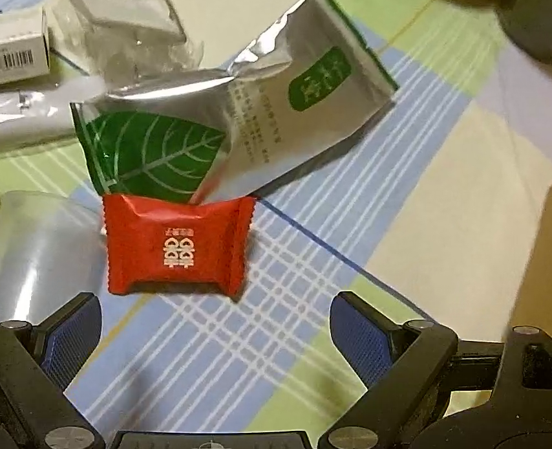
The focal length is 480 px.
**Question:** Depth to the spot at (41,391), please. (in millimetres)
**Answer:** Roughly 68 millimetres.

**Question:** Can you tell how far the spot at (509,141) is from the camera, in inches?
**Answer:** I'd say 12.7 inches.

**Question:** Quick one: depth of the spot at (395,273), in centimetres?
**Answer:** Roughly 25.8 centimetres from the viewpoint.

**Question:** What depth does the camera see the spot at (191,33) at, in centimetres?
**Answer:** 31.1 centimetres or so.

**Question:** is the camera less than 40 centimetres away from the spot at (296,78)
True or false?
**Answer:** true

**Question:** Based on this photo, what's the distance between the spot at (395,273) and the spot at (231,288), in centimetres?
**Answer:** It comes to 9.2 centimetres.

